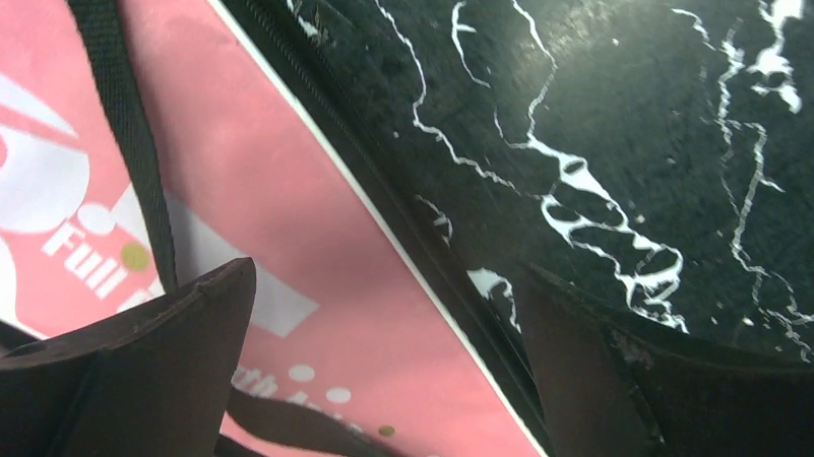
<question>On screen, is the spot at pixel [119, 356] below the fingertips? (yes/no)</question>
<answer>Yes.</answer>
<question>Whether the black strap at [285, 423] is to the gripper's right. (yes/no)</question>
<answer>No.</answer>
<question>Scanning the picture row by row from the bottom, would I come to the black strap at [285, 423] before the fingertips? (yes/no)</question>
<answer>Yes.</answer>
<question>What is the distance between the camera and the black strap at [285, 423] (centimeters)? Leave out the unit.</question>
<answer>20.7</answer>
